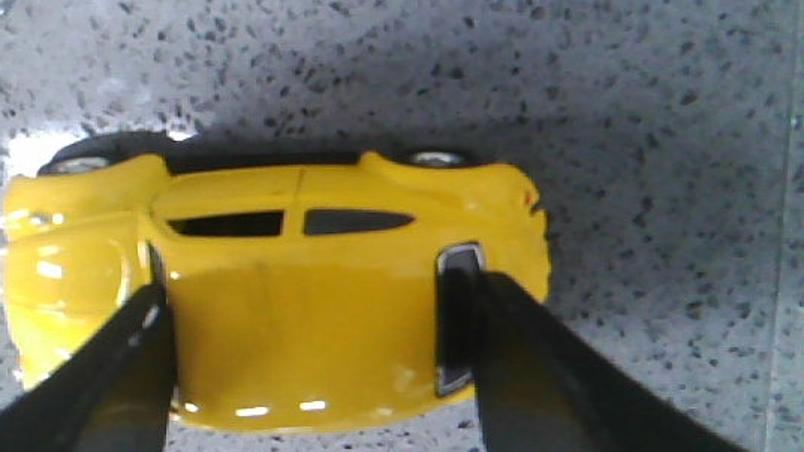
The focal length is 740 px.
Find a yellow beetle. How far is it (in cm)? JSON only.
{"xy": [316, 274], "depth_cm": 11.4}
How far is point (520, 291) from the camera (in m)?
0.11
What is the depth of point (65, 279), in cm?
12.3
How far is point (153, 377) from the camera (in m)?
0.10
